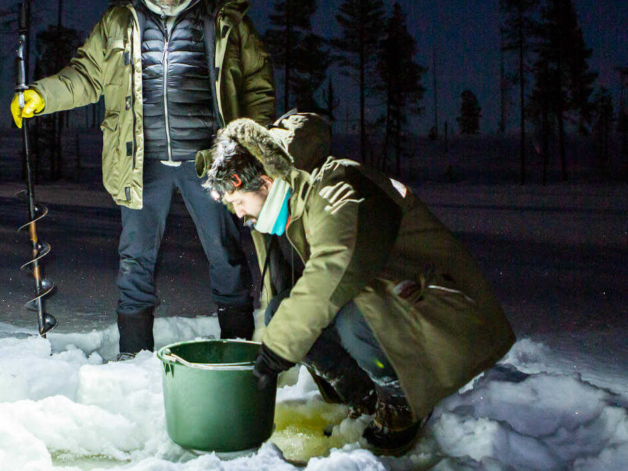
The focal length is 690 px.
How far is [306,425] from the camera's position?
3023 millimetres

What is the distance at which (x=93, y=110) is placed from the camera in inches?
1616

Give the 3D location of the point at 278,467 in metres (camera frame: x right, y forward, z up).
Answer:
(-0.13, 2.44, -0.77)

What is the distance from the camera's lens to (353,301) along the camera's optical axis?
8.80ft

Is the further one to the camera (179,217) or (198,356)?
(179,217)

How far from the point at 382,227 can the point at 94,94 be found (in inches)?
77.3

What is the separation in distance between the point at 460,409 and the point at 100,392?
1484 millimetres

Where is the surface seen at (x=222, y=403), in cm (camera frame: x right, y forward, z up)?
(-33, 250, -59)

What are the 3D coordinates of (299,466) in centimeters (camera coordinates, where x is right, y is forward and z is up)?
(-7, 259, -81)

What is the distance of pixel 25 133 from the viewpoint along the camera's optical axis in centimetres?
378

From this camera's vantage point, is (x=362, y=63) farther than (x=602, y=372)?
Yes

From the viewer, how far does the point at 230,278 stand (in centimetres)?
350

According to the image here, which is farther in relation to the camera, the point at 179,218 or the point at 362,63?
the point at 362,63

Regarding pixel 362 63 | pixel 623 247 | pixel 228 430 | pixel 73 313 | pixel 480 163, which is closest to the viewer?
pixel 228 430

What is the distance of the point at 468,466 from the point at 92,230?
324 inches

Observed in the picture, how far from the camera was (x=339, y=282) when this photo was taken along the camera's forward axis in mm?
2443

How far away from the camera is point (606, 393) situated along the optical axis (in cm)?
318

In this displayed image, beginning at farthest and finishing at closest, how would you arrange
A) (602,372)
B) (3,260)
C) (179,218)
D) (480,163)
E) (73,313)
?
(480,163) → (179,218) → (3,260) → (73,313) → (602,372)

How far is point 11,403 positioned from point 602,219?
39.4 feet

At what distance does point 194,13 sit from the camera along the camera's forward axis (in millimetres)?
3456

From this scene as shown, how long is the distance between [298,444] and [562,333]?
2384mm

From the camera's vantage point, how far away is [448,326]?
2679 mm

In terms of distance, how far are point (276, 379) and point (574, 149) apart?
52337 millimetres
